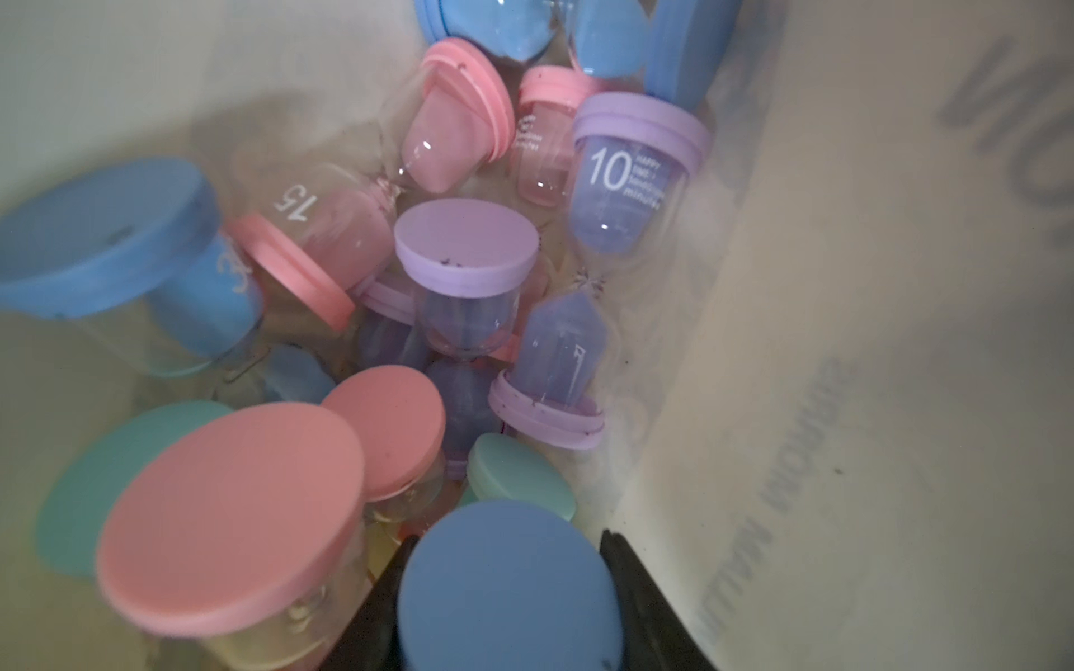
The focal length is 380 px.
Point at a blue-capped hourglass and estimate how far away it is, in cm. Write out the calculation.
Position in the image: (509, 592)
Opposite edges: (400, 585), (613, 585)
Apparent size = 613 - 400 = 213 px
Real size ≈ 4.0 cm
Depth = focal length · real size / apparent size = 380 · 4.0 / 213 = 7.1 cm
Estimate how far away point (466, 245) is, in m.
0.098
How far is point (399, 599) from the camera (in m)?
0.066
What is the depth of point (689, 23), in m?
0.080
